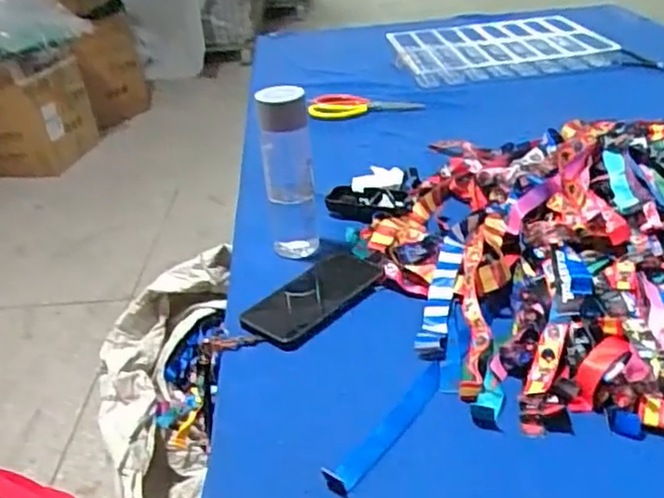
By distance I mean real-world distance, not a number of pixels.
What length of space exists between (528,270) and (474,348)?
14.1 centimetres

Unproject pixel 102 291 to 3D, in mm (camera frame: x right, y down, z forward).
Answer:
(-732, 137, 2138)

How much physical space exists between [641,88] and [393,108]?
1.841 ft

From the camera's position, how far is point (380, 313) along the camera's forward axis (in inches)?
28.02

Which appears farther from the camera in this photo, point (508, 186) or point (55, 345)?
point (55, 345)

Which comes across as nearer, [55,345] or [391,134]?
[391,134]

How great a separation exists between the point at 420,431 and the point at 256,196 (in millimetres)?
381

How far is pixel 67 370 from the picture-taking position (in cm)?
182.1

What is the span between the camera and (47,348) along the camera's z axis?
1892 mm

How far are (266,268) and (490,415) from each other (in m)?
0.345

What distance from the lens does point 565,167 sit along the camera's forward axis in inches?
32.94

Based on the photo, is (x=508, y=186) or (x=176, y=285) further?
(x=176, y=285)

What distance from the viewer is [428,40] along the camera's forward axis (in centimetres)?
163.1

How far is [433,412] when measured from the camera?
1.910ft

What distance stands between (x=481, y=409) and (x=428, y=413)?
0.045 m

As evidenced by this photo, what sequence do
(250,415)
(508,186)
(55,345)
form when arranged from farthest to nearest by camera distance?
(55,345) → (508,186) → (250,415)

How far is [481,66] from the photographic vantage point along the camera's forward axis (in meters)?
1.366

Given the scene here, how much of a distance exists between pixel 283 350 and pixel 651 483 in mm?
337

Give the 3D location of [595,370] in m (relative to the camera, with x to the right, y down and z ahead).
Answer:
(0.223, 0.103, 0.568)

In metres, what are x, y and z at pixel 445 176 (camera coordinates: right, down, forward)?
(0.162, -0.104, 0.958)

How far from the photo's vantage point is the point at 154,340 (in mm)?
1369

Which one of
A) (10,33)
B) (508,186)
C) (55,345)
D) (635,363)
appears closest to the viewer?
(635,363)

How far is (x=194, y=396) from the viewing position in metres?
1.246
